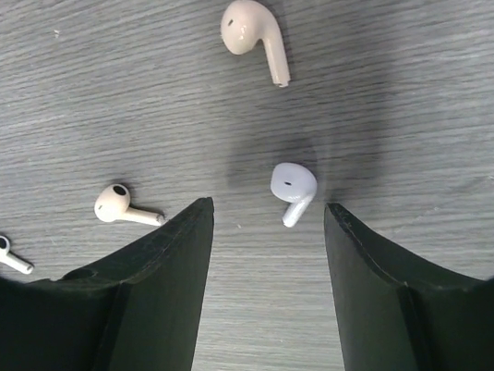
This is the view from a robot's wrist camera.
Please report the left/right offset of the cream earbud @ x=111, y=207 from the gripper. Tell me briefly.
Just about 7.2 cm left.
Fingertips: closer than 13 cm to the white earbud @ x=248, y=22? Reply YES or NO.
YES
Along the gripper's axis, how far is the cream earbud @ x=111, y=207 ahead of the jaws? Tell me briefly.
Close to 1.0 cm.
